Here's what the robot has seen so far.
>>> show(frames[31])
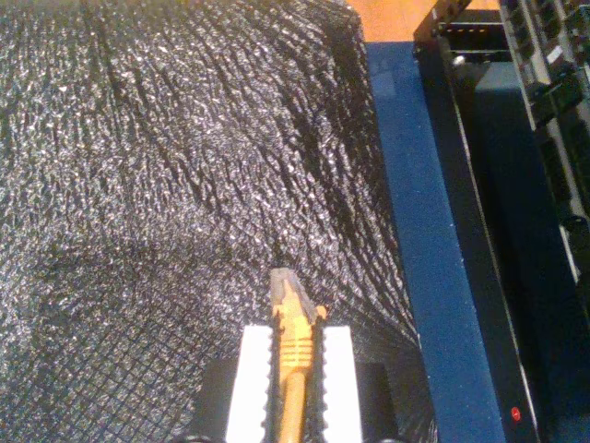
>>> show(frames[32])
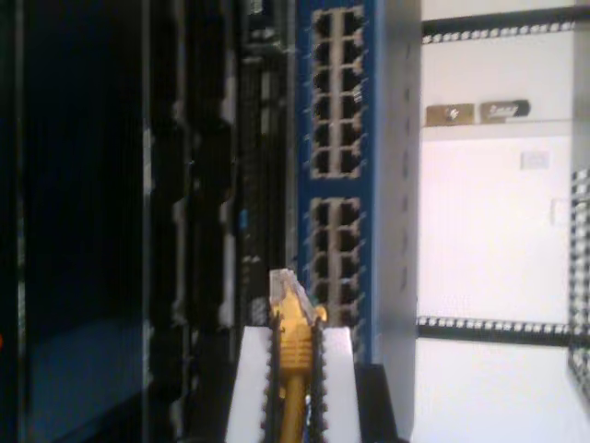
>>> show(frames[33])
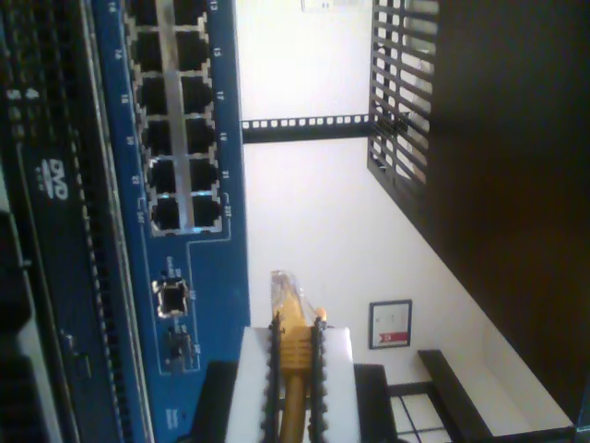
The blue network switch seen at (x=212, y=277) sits 0.21 meters from the camera.
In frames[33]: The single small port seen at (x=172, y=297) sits 0.22 meters from the camera.
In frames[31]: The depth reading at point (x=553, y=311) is 0.48 meters.
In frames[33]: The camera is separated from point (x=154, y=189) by 0.20 meters.
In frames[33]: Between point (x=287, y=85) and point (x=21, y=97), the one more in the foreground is point (x=21, y=97).
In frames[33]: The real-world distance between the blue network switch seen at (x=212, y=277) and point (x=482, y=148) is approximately 0.21 meters.
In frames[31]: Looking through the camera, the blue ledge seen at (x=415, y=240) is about 0.49 meters away.
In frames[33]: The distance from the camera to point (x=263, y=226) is 3.32 meters.
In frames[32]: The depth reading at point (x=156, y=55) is 0.30 meters.
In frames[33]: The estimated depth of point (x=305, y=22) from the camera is 2.15 meters.
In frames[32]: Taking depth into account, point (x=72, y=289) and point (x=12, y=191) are 0.07 meters apart.
